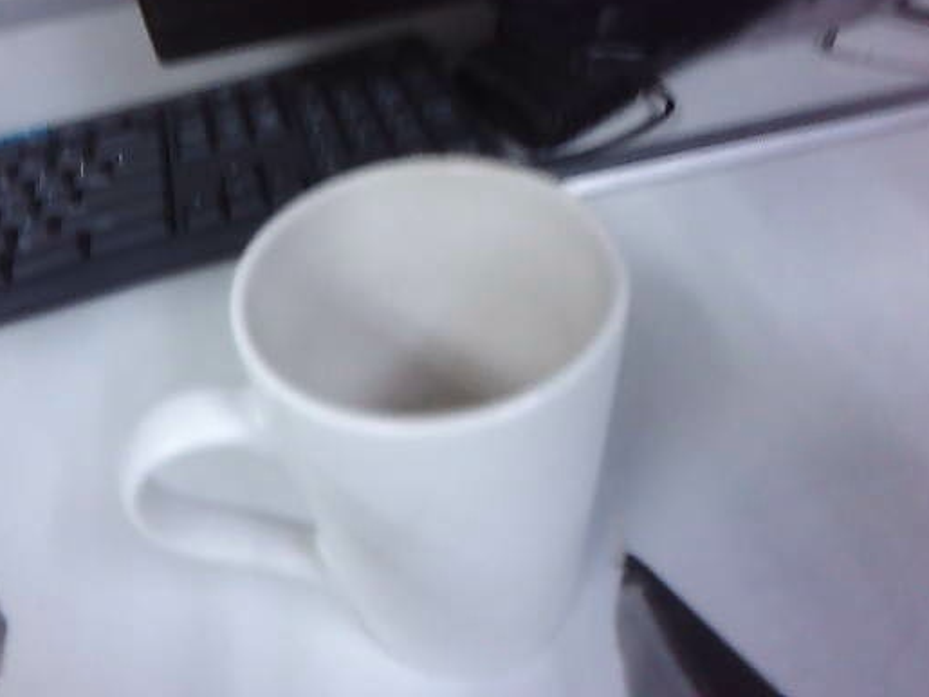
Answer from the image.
Centering the tool tip on the white cup at pixel (430, 307) calls for a sideways translation of 0.022 m to the right.
Along the camera's viewing axis, the white cup at pixel (430, 307) is 0.223 m out.
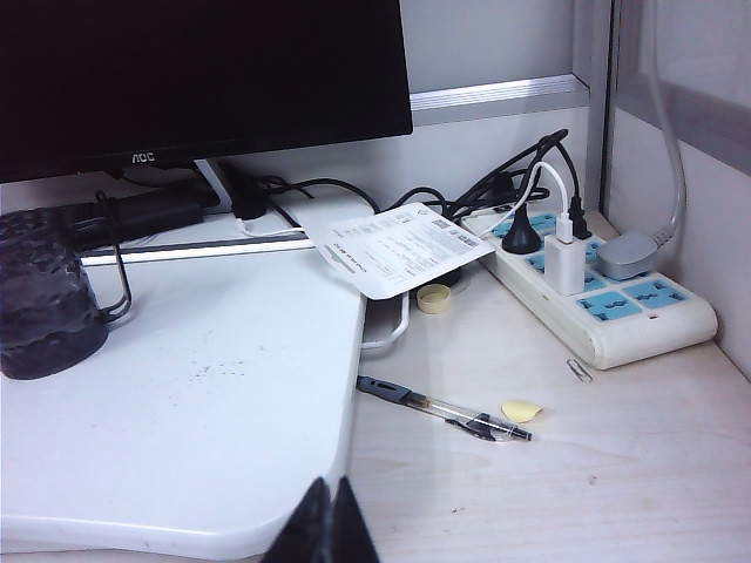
Centering the tool tip on the pen at pixel (481, 425) calls for a sideways translation of 0.072 m to the right.
Along the camera's viewing axis, the pen at pixel (481, 425) is 0.359 m out.
